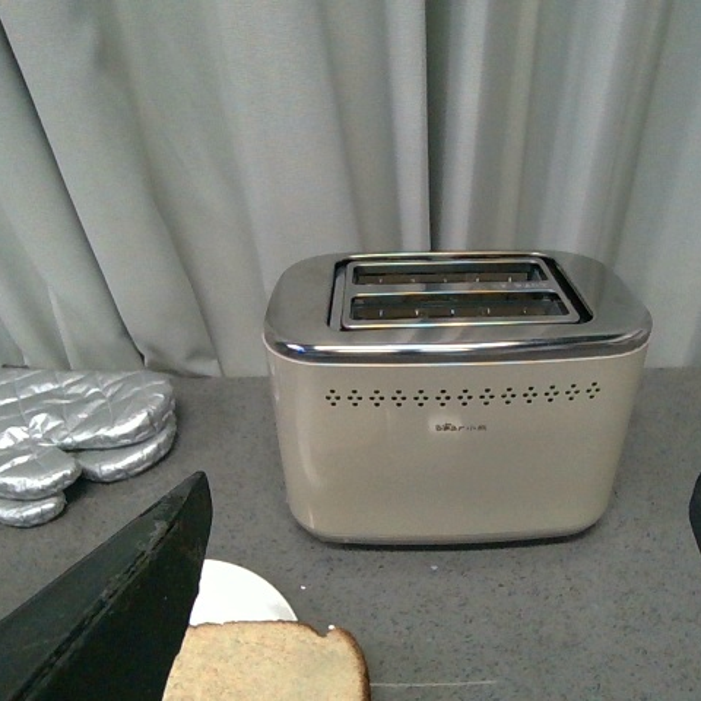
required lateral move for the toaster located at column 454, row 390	right
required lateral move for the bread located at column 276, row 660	left
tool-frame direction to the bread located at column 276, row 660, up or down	down
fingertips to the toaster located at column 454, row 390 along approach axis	21.6 cm
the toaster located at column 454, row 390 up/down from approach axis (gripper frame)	12.2 cm down
